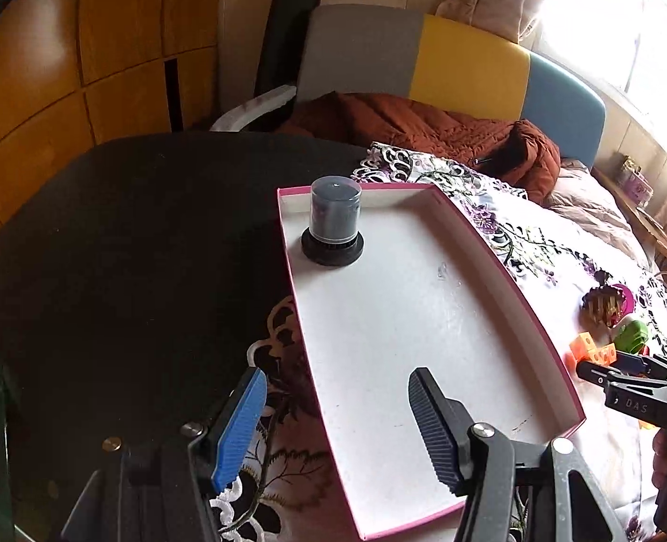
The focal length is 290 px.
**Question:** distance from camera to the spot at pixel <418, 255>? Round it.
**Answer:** Looks like 28 cm.

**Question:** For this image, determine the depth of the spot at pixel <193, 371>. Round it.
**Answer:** Approximately 18 cm.

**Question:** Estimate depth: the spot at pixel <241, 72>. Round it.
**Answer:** Somewhere near 108 cm.

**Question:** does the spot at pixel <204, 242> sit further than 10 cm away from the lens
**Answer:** yes

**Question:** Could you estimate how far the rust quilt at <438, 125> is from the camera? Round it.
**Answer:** 68 cm, roughly.

